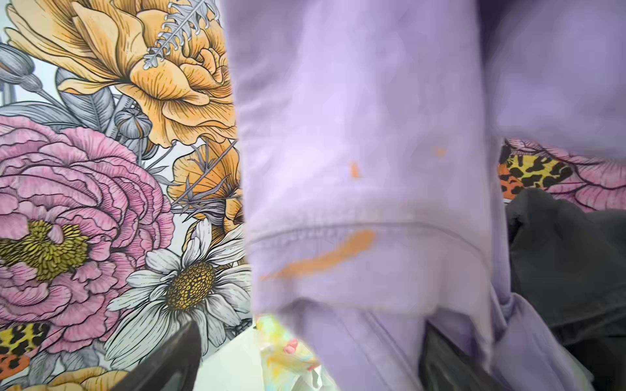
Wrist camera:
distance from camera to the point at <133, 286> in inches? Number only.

16.4

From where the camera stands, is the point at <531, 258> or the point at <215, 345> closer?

point at <531, 258>

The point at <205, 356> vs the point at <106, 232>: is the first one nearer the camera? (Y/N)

N

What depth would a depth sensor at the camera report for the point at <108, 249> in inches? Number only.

15.3

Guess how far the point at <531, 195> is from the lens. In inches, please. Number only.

10.8

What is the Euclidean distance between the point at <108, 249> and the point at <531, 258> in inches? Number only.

24.9

